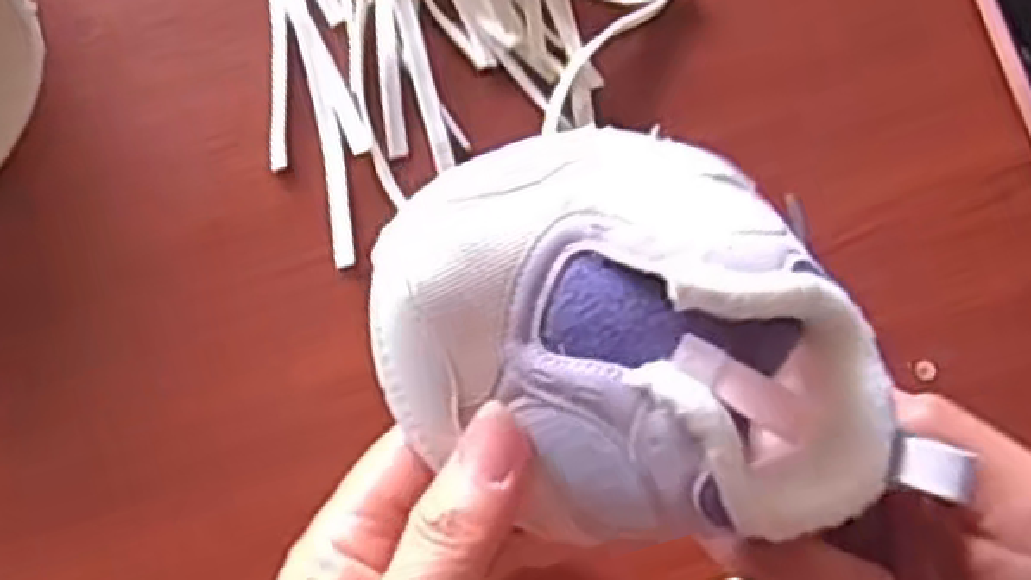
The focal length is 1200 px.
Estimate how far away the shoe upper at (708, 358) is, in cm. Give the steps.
Edges: (415, 453), (967, 456)
True size ~ 12.4 cm
Apparent size = sqrt((967 - 415)**2 + (456 - 453)**2) = 552 px
Distance = focal length * true size / apparent size = 1200 * 12.4 / 552 = 27.0 cm
